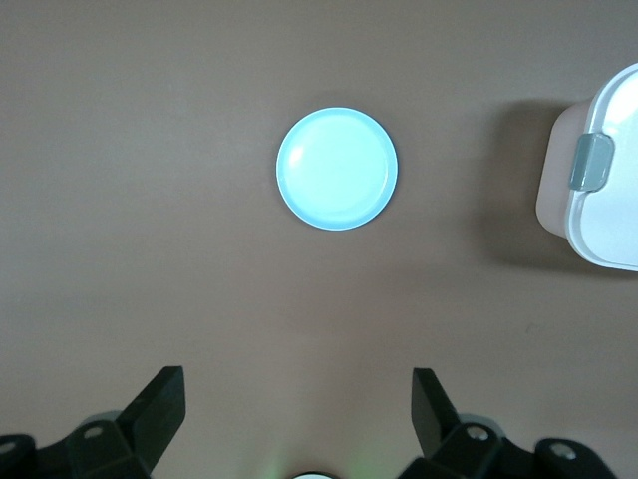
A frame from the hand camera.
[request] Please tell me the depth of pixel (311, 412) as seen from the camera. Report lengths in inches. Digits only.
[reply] 27.1
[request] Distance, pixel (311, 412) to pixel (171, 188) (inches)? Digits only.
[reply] 17.9
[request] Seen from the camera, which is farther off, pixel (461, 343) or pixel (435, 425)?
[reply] pixel (461, 343)
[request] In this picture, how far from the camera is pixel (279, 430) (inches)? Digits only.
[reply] 27.4
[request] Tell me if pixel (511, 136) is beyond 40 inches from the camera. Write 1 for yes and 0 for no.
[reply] 0
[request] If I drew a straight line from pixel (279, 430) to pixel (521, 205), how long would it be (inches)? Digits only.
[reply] 22.3
